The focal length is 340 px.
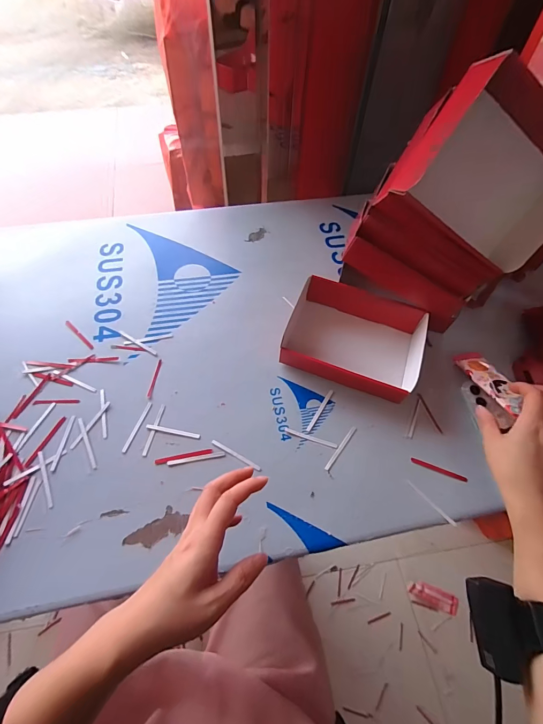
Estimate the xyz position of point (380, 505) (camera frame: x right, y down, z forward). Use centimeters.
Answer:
(12.5, 16.4, 39.2)

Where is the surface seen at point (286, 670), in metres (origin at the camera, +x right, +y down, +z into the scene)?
(0.019, 0.385, 0.427)

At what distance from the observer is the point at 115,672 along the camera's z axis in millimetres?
228

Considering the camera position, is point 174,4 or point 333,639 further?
point 333,639

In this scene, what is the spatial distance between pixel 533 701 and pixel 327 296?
17.79 inches

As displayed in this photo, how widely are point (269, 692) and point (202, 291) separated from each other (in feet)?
1.76

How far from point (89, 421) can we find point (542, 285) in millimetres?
729

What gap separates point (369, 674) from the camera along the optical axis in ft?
2.71

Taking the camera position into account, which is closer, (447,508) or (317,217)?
(447,508)

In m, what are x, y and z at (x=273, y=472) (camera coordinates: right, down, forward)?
(0.003, 0.131, 0.408)

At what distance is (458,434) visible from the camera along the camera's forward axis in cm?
43.3

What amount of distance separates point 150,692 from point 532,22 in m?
1.09

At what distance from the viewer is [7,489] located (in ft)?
1.24

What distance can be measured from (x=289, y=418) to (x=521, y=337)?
366 mm

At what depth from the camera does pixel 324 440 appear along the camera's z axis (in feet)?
1.40

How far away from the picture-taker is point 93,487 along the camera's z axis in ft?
1.27

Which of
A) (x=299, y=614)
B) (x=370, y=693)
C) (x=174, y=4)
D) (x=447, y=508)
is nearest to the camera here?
(x=447, y=508)

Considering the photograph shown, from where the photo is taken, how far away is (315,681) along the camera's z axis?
16.58 inches

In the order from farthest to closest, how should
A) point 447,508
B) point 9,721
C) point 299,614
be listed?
1. point 299,614
2. point 447,508
3. point 9,721

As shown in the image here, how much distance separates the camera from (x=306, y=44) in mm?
516

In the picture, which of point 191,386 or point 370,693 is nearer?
point 191,386

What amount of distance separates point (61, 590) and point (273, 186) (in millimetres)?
712

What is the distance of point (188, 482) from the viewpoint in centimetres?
39.6
